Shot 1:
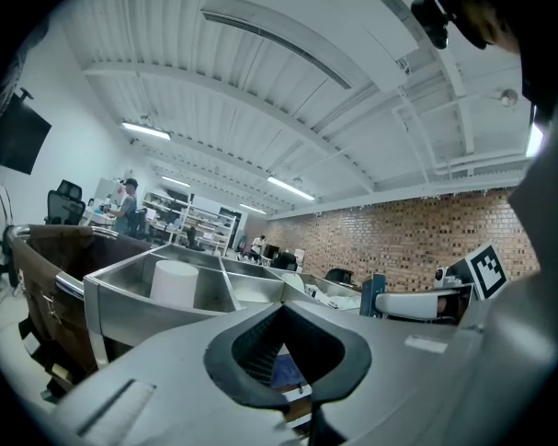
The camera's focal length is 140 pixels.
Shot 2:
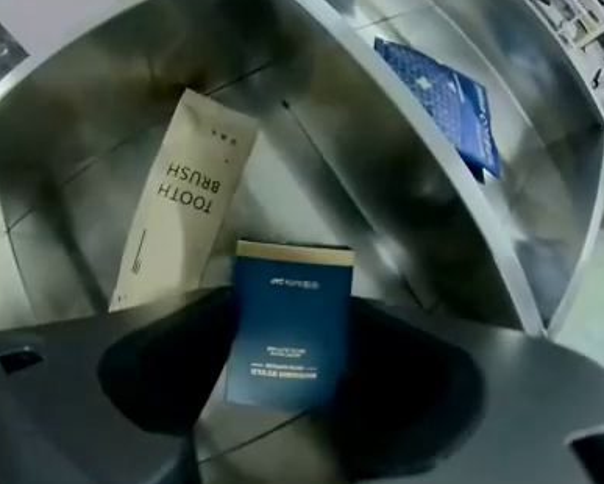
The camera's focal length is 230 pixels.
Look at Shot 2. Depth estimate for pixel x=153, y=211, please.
0.3 ft

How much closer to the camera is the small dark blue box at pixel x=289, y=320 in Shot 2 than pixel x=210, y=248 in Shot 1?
13.5 ft

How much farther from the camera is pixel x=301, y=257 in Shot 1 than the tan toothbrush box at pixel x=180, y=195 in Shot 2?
11.2 ft

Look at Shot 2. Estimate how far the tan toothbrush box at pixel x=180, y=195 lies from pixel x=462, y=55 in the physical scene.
0.9 ft

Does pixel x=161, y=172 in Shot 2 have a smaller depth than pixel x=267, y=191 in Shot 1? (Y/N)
Y

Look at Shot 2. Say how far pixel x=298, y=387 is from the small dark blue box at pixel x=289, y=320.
0.1 ft

